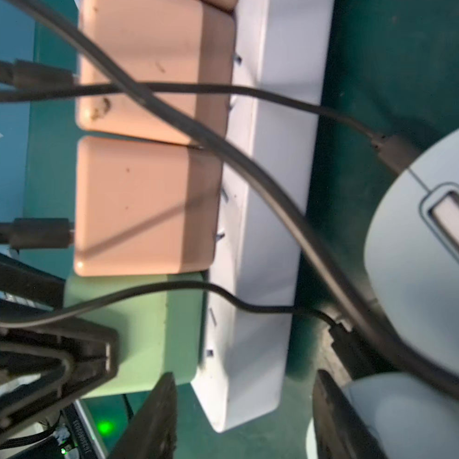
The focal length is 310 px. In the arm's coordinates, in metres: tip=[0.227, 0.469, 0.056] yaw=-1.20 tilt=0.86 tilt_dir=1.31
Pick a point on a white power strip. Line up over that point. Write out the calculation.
White power strip: at (285, 4)
Where the gripper would land: (283, 373)
Offset right in the picture ~ 0.012 m
Offset up in the picture ~ 0.111 m
Picture right, in the arm's axes = (cos(yaw), sin(yaw)) = (cos(-1.20), sin(-1.20)) = (0.362, -0.932)
Picture up, in the arm's axes = (-sin(yaw), cos(yaw)) = (0.932, 0.362)
Move = offset right * picture right + offset up * picture up = 0.012 * (0.362, -0.932) + 0.111 * (0.932, 0.362) = (0.108, 0.029) m
New position = tip + move = (0.227, 0.469) + (0.108, 0.029) = (0.335, 0.498) m
Length of the move = sqrt(0.108**2 + 0.029**2) = 0.112 m
Lined up before the move (within 0.02 m)? 0.112 >= 0.02, so no
